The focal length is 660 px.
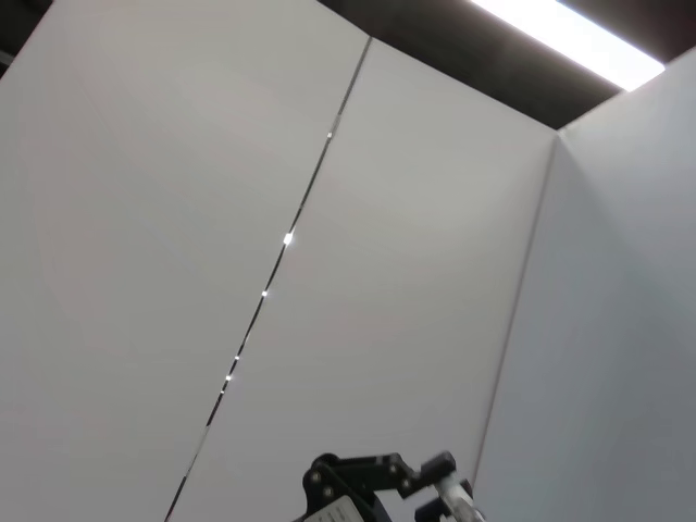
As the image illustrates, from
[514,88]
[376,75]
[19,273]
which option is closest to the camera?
[19,273]

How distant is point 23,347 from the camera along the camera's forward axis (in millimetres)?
758

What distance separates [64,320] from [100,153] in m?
0.221

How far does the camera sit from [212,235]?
34.78 inches

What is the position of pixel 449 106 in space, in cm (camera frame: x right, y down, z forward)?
(15.3, -25.3, 106.7)

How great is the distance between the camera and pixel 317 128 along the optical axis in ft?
3.218

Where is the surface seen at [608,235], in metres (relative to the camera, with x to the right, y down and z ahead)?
(0.335, -0.036, 0.877)

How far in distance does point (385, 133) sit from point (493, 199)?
0.199m

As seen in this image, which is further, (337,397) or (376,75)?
(376,75)

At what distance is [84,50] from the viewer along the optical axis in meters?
0.888

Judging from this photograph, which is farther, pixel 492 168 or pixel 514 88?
pixel 514 88

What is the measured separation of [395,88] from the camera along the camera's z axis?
1.045 meters

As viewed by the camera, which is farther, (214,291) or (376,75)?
(376,75)

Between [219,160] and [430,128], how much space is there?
340 mm

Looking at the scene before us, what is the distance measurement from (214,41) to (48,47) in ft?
0.725

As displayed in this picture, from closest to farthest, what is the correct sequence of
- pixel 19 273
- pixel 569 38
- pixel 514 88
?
pixel 19 273
pixel 569 38
pixel 514 88

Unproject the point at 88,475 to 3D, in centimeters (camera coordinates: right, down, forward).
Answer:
(-30.0, 24.0, 74.9)

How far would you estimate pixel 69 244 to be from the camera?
0.811 meters

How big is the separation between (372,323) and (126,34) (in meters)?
0.525

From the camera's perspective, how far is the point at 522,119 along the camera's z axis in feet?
3.607

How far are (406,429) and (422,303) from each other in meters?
0.178

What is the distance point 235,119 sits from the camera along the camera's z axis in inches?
37.07

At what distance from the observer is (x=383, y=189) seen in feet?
3.240
